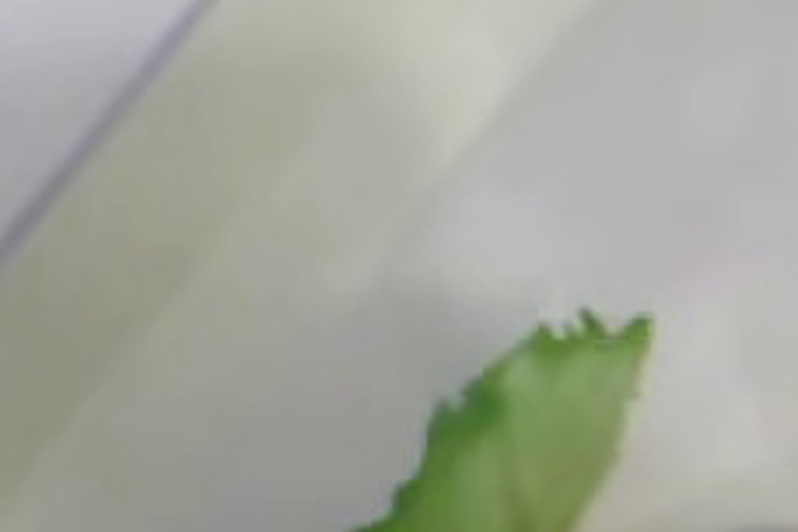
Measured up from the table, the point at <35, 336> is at 15 mm.
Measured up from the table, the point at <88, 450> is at 0 mm.
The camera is 198 mm above the table.
